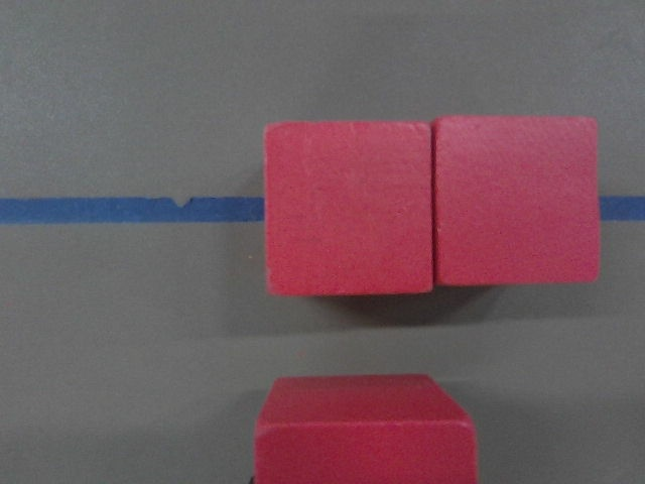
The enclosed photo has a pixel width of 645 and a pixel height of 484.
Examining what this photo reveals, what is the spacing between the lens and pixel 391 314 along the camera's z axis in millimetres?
190

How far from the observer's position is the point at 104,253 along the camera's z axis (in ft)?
0.598

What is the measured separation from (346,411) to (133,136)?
13.1 cm

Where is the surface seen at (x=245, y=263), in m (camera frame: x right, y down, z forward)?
(-0.031, 0.008, 0.186)

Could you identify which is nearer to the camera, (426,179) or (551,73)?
(426,179)

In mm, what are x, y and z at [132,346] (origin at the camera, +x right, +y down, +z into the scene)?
(-74, 40, 183)

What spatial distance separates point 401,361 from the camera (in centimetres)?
19.0

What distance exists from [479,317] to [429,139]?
0.281 feet

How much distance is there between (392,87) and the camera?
0.190 meters

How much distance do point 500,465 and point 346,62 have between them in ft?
0.580

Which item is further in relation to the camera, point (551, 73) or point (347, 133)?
point (551, 73)

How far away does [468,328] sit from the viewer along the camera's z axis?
19.2 centimetres

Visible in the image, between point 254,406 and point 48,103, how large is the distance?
14.3cm

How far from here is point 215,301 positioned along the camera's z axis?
18.5 centimetres

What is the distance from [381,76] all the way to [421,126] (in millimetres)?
59

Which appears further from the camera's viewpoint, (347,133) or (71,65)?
(71,65)

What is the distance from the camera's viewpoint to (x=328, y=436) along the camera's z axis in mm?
119

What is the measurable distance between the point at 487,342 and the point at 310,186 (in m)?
0.106

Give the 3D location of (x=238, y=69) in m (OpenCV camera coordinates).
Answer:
(-0.033, -0.070, 0.186)

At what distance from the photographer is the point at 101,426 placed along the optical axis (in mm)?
182

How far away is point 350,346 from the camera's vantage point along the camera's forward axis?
189 millimetres
